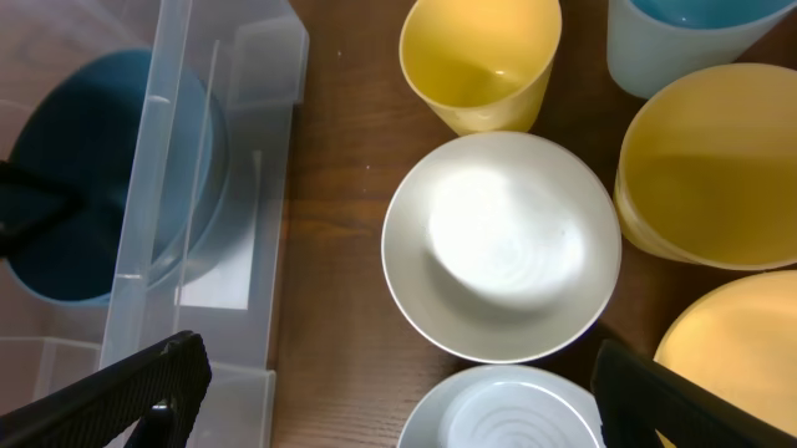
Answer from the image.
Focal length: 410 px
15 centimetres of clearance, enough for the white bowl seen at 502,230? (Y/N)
Y
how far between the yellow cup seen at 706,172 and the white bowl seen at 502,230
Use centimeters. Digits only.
10.8
